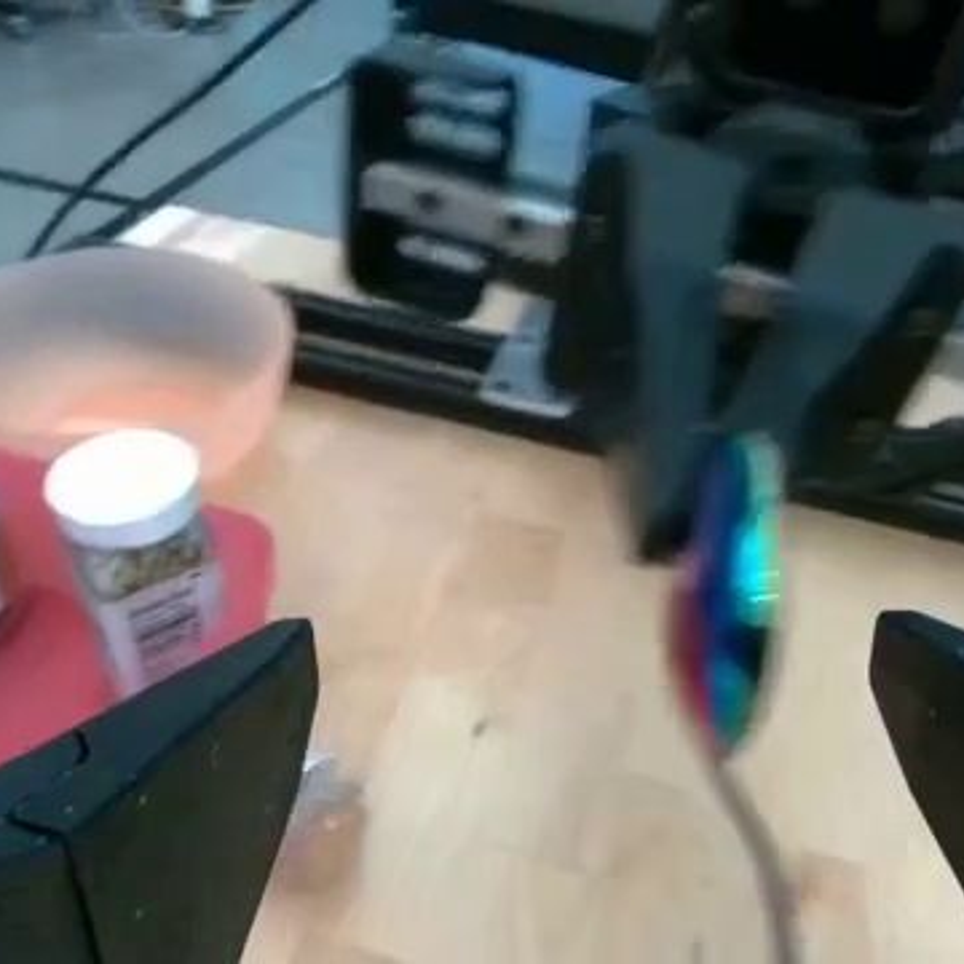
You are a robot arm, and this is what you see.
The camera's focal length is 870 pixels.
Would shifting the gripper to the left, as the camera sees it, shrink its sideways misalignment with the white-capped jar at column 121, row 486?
yes
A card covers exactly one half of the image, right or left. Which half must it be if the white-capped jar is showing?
right
